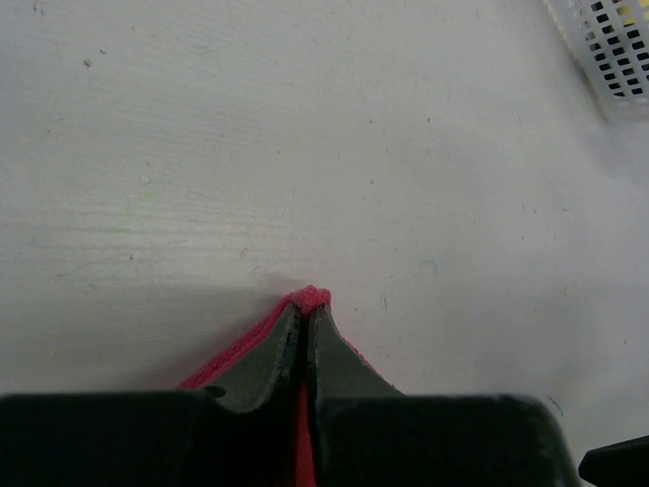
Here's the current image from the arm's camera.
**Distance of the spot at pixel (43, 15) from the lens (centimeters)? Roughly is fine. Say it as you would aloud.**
Twelve centimetres.

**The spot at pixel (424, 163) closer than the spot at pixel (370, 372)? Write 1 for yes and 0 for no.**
0

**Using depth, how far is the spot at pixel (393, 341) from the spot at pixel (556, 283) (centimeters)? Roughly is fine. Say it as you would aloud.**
Seventeen centimetres.

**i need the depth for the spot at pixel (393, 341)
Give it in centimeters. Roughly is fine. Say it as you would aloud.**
Eighteen centimetres.

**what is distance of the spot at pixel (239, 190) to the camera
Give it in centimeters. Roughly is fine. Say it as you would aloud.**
Fifteen centimetres.

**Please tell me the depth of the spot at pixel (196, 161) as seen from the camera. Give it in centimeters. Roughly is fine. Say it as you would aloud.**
Fourteen centimetres.

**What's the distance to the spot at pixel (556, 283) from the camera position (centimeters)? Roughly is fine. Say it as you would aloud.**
Twenty-eight centimetres.

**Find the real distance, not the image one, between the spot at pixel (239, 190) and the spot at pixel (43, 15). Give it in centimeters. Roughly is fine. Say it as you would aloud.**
Eight centimetres.

